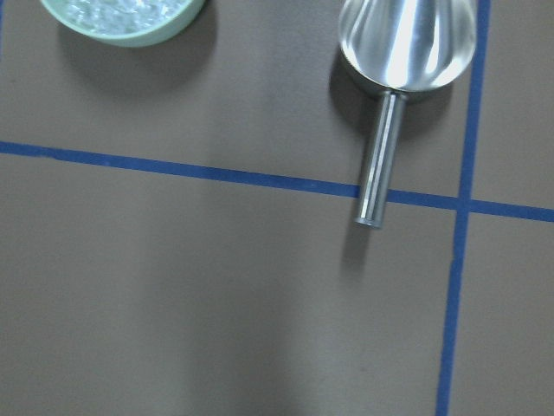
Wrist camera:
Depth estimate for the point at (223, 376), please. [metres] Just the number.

0.322

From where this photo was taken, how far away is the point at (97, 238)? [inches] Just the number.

13.2

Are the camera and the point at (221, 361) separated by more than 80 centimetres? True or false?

false

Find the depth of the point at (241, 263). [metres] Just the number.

0.325

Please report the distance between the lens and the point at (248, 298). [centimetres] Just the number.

32.3

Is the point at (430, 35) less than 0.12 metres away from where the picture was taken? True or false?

false

